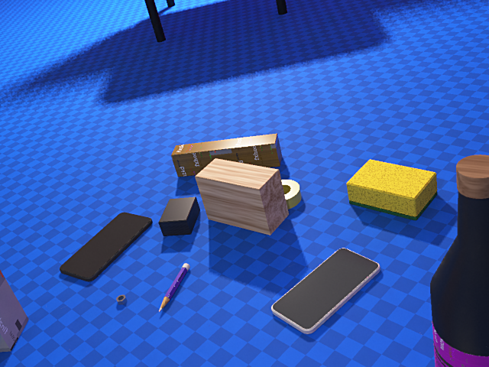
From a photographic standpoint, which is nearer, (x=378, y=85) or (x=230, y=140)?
(x=230, y=140)

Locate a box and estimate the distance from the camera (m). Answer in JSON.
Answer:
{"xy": [228, 150], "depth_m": 1.048}

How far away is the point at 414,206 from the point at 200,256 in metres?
0.318

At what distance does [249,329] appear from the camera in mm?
742

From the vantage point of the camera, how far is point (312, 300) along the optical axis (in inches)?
29.43

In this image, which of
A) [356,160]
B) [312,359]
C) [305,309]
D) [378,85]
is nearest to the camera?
[312,359]

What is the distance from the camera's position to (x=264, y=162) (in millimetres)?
1051

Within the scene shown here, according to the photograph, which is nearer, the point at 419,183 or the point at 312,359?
the point at 312,359

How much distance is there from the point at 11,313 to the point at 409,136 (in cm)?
70.1

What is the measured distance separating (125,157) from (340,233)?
0.537m

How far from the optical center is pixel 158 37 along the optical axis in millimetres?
1803

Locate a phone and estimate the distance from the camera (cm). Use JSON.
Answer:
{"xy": [105, 246], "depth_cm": 94.7}

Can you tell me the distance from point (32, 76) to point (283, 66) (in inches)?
32.46

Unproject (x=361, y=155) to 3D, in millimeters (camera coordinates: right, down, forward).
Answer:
(202, -48, 1023)

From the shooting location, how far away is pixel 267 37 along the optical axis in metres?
1.638

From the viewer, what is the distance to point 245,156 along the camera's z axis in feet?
3.444

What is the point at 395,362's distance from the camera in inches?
25.74

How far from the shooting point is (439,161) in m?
0.957

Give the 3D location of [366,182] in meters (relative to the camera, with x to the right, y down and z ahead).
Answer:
(0.182, -0.002, 0.883)
